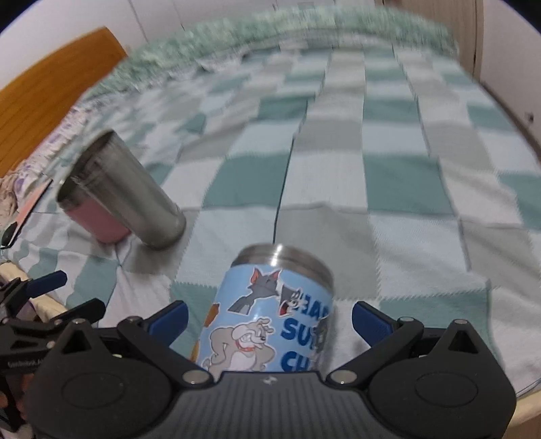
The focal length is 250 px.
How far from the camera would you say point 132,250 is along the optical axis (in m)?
0.295

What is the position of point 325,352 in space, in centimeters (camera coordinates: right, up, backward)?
(4.0, -8.3, -17.8)

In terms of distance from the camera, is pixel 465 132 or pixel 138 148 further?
pixel 138 148

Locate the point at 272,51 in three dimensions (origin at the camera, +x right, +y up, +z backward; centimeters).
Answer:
(-0.3, 65.4, -67.0)

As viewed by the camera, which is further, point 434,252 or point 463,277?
point 434,252

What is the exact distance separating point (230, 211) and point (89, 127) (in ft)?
3.266

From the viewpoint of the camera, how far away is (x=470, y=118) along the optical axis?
0.283m

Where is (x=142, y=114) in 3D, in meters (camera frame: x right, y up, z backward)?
(-0.403, 0.400, -0.627)

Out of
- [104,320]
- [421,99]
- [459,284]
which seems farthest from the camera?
[421,99]

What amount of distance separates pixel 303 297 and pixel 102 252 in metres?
0.311

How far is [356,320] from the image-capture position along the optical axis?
4.95 inches

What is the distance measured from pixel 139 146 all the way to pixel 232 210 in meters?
0.362

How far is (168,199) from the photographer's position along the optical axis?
269 millimetres

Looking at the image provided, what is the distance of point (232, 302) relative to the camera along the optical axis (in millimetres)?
135

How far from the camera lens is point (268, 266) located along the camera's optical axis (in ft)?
0.471

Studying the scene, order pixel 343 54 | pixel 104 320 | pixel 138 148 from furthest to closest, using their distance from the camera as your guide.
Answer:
pixel 343 54, pixel 138 148, pixel 104 320

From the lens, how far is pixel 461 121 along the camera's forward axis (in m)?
0.286

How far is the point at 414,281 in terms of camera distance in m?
0.189

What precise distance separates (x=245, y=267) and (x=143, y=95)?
0.973 meters

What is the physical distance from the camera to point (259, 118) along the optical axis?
410mm

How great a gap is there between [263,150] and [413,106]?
0.903 feet

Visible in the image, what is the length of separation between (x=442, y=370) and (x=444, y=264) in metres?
0.173

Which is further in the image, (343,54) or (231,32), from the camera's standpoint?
(231,32)
